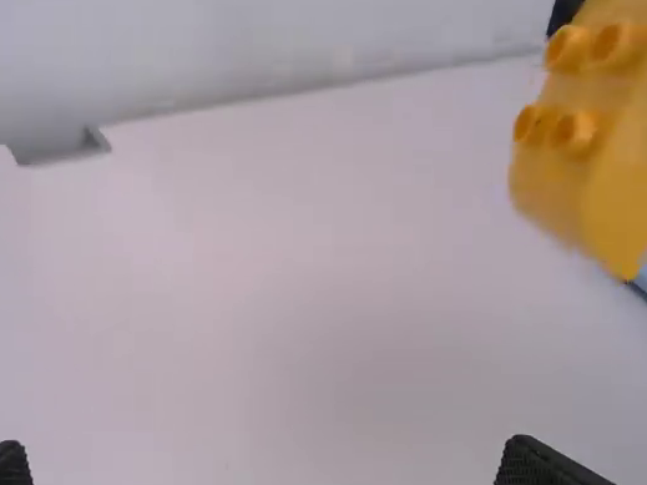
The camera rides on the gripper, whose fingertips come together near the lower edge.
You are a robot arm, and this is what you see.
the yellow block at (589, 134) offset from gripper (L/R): 6.5 centimetres right
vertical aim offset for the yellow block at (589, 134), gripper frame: 5.8 centimetres up
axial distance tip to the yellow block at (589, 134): 3.0 centimetres
